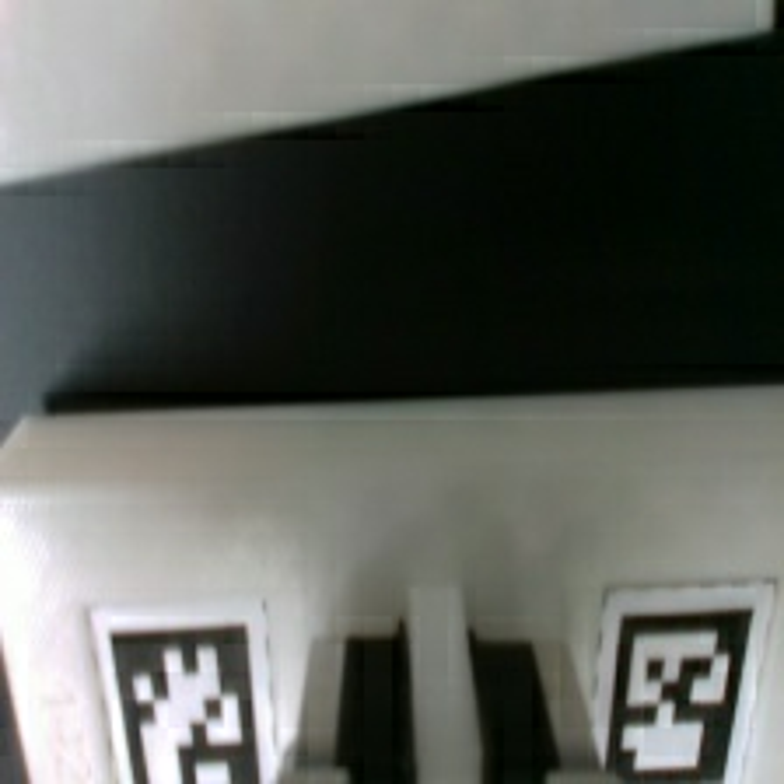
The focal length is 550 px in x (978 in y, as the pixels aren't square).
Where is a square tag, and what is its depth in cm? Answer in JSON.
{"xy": [187, 691], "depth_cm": 7.5}
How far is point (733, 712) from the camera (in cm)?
7.8
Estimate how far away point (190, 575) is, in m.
0.072
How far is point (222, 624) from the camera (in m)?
0.074
